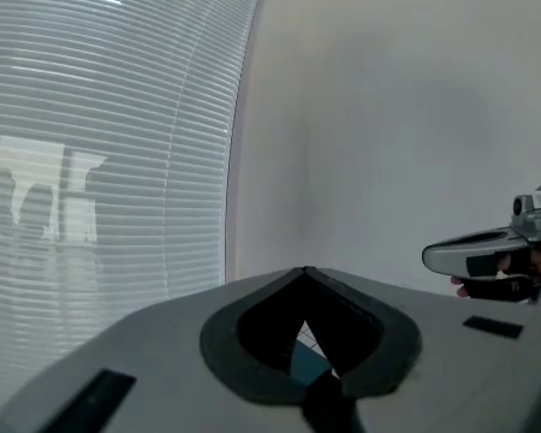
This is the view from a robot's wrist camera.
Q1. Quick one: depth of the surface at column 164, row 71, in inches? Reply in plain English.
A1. The surface at column 164, row 71 sits about 13.0 inches away.

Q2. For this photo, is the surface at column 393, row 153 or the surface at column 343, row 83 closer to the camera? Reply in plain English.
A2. Pretty sure it's the surface at column 393, row 153.

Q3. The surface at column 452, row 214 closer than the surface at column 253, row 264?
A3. Yes

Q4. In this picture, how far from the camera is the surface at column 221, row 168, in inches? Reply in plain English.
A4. Roughly 18.4 inches.

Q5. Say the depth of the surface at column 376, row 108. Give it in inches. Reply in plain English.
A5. Depth: 16.0 inches.

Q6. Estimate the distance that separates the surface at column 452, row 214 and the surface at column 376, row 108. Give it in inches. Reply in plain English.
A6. Best guess: 14.0 inches.

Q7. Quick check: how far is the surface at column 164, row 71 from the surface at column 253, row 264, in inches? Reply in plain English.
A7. Looks like 22.1 inches.

